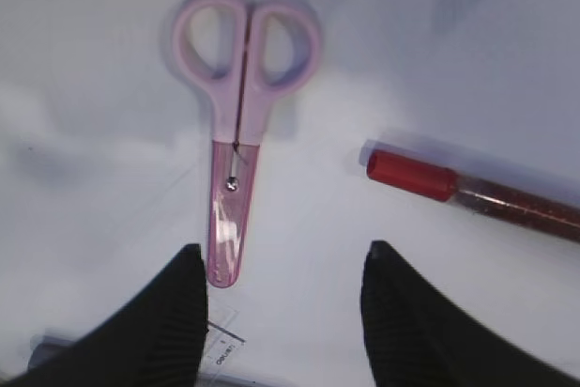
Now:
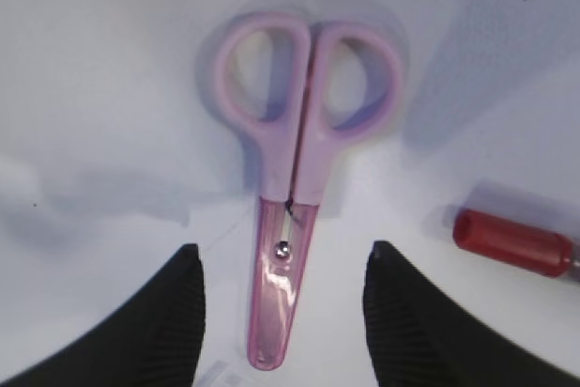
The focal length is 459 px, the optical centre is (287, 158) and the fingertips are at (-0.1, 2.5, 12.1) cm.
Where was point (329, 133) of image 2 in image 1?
[265, 88]
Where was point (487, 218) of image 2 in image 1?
[391, 156]
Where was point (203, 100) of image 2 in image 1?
[163, 61]
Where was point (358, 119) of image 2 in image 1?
[287, 78]
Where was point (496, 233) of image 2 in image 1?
[397, 166]
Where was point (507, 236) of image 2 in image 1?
[405, 168]
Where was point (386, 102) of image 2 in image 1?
[308, 64]
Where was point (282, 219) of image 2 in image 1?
[231, 157]
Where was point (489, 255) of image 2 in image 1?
[393, 184]
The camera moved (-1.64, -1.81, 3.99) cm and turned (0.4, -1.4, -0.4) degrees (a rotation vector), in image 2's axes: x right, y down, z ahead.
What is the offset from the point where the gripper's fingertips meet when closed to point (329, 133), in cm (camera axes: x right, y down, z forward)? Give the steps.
In image 1: (265, 88)
Lens distortion: small
Corrected for the turn = (265, 88) rotated by (-0.4, 1.4, 0.4) degrees = (277, 91)
Shift in x = 277 - 329 = -52 px
Pixels from centre = 277 - 287 = -10 px
Depth = (focal length * move right - pixels from centre * move ahead) / shift = (459 * (-1.64) - (-10) * 3.99) / (-52) = (-752.76 - (-39.9)) / (-52) = -712.86 / (-52) = 13.7 cm
Right of the camera = (x - centre x) * depth / focal length = (329 - 287) * 13.7 / 459 = 1.3 cm
Down from the camera = (y - centre y) * depth / focal length = (133 - 158) * 13.7 / 459 = -0.7 cm
Offset = (right, down, depth) - fingertips = (1.3, -0.7, 13.7) - (-0.1, 2.5, 12.1) = (1.4, -3.2, 1.6) cm
Would closing now pinch that exact spot? no
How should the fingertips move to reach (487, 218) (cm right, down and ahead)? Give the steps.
In image 1: (391, 156)
Lens distortion: small
Corrected for the turn = (391, 156) rotated by (-0.4, 1.4, 0.4) degrees = (403, 160)
Shift in x = 403 - 487 = -84 px
Pixels from centre = 403 - 287 = 116 px
Depth = (focal length * move right - pixels from centre * move ahead) / shift = (459 * (-1.64) - 116 * 3.99) / (-84) = (-752.76 - 462.84) / (-84) = -1215.6 / (-84) = 14.5 cm
Right of the camera = (x - centre x) * depth / focal length = (487 - 287) * 14.5 / 459 = 6.3 cm
Down from the camera = (y - centre y) * depth / focal length = (218 - 158) * 14.5 / 459 = 1.9 cm
Offset = (right, down, depth) - fingertips = (6.3, 1.9, 14.5) - (-0.1, 2.5, 12.1) = (6.4, -0.6, 2.4) cm
Would closing now pinch that exact spot? no
